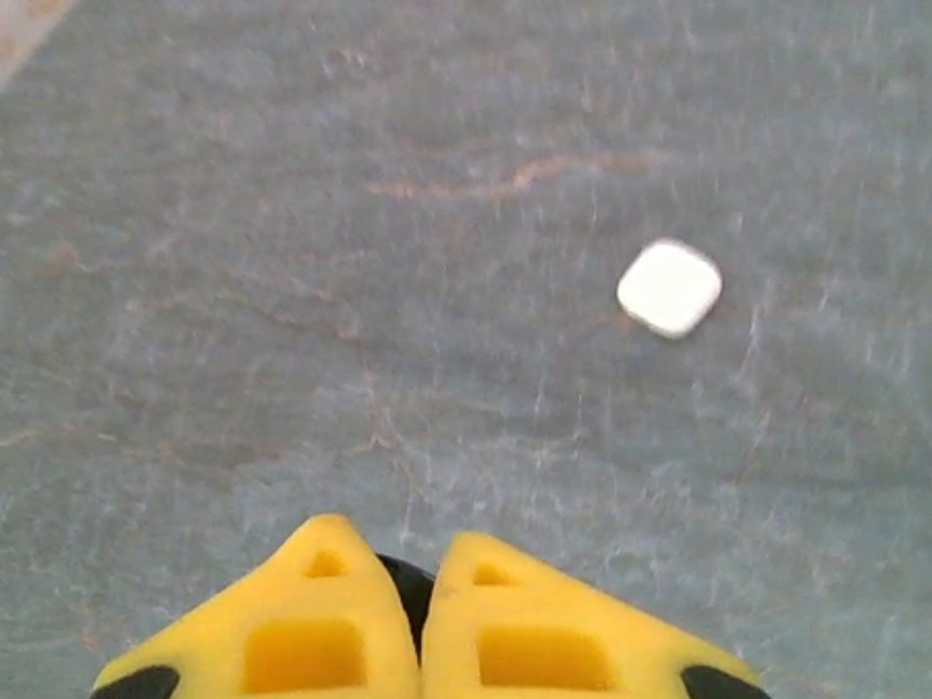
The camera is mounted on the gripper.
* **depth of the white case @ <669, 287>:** 417 millimeters
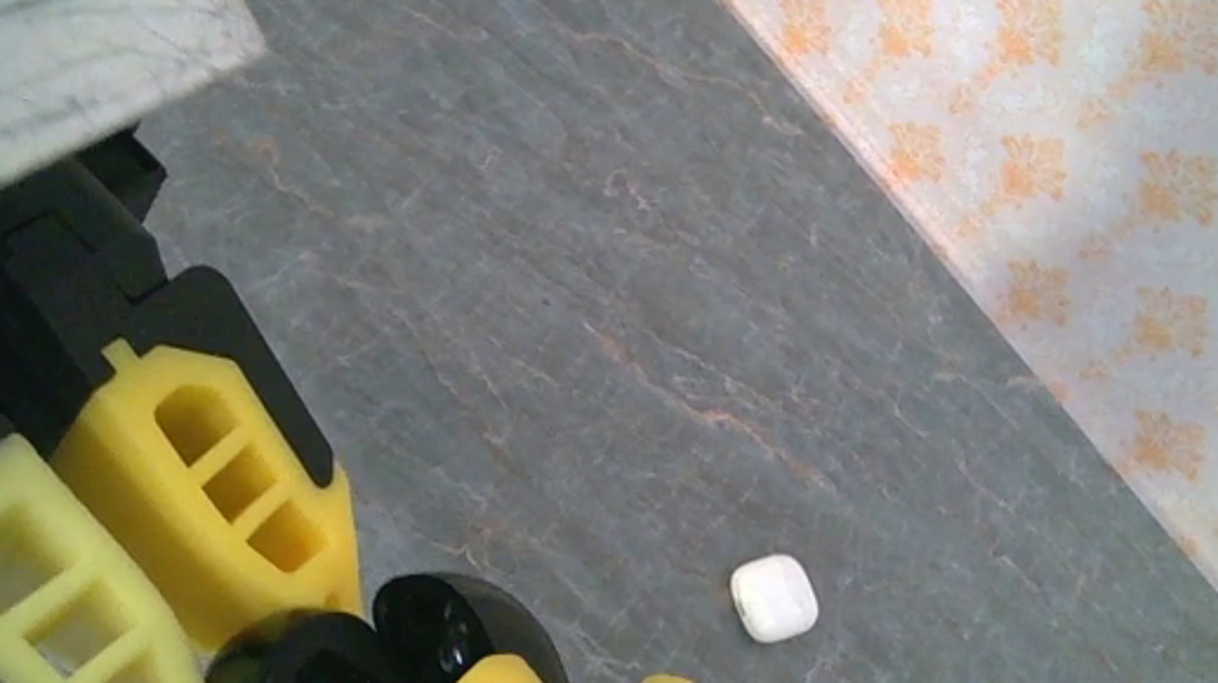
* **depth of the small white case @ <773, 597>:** 505 millimeters
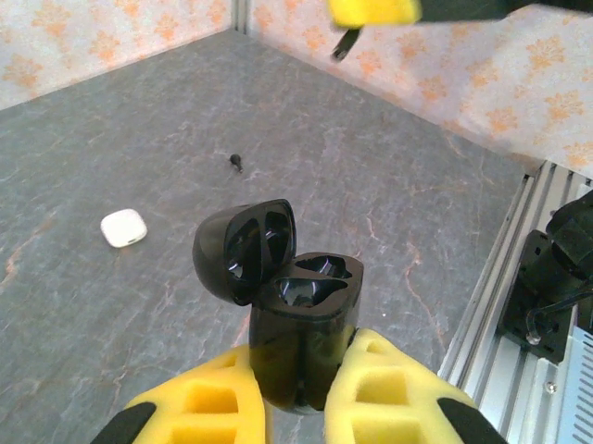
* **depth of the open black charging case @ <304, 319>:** 68 millimeters
